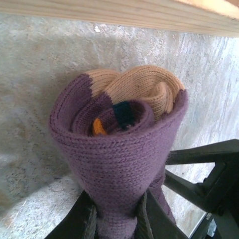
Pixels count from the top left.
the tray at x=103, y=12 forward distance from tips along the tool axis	1.5 centimetres.
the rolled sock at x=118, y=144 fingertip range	4.5 centimetres.
